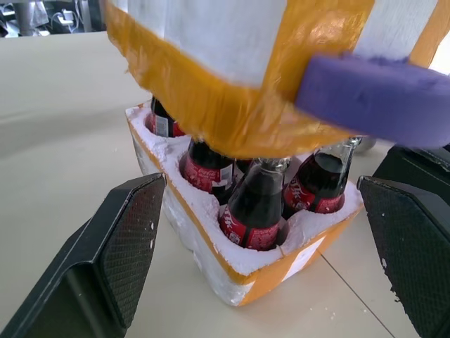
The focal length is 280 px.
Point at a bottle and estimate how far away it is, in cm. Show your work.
Position in the image: (250, 218)
Edges: (232, 196), (282, 206)
Apparent size = sqrt((282 - 232)^2 + (206 - 196)^2) = 51 px
Actual size ≈ 4.2 cm
Depth = focal length * actual size / apparent size = 280 * 4.2 / 51 = 23.1 cm
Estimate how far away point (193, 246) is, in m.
0.29
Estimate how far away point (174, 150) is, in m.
0.30
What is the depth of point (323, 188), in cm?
25.6
